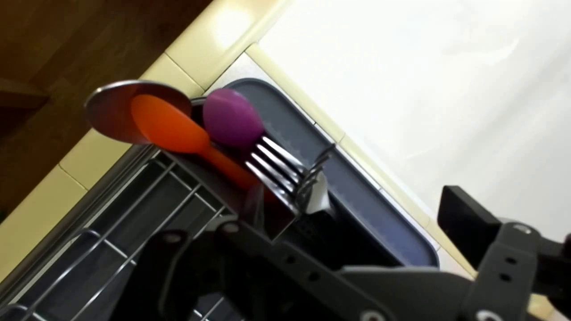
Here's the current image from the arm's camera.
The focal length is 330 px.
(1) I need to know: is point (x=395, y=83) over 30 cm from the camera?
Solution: Yes.
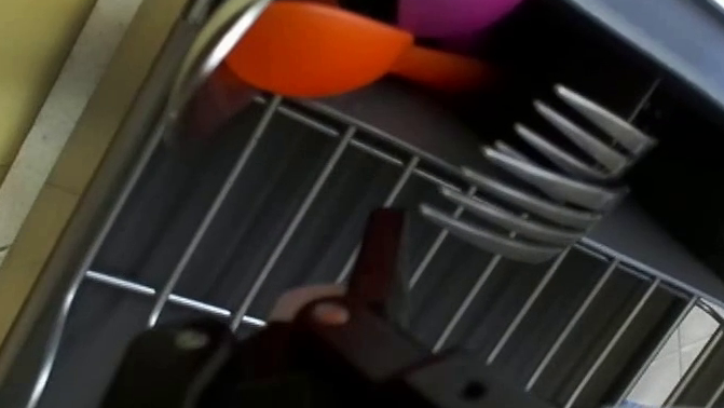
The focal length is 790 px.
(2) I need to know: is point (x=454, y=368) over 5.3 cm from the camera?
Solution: Yes.
